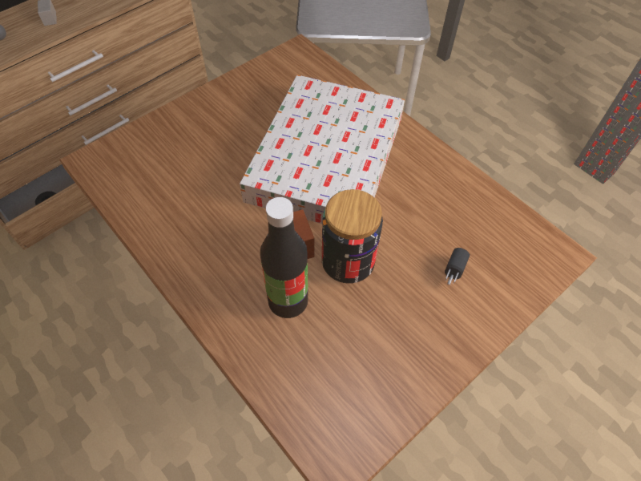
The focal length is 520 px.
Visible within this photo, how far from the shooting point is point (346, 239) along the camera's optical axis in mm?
693

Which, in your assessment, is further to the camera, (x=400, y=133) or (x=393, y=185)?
(x=400, y=133)

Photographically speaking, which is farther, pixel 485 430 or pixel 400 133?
pixel 485 430

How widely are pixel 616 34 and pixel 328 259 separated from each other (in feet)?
7.799

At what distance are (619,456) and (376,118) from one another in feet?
3.925

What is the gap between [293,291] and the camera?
694 mm

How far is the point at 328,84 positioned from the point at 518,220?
412mm

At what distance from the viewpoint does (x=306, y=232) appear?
775 millimetres

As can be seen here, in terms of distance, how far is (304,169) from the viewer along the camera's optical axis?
84.8 centimetres

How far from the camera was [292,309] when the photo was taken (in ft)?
2.425

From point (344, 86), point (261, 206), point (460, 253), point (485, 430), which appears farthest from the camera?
point (485, 430)

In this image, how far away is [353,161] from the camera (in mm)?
858

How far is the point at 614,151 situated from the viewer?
1.828 metres

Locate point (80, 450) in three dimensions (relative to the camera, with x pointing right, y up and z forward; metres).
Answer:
(-0.655, -0.572, 1.421)

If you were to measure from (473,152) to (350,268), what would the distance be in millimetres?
1440

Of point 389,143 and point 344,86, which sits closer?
point 389,143

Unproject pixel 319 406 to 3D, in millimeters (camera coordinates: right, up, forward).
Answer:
(-2, -221, 692)

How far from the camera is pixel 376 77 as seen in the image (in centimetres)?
225.3

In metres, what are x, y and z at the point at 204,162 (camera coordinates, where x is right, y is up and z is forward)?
(-0.205, 0.138, 0.920)

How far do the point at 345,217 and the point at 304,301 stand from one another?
0.140 m

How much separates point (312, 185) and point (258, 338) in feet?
0.836

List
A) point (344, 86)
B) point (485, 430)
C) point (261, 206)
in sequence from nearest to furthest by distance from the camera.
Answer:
point (261, 206), point (344, 86), point (485, 430)

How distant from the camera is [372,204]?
70.6 centimetres
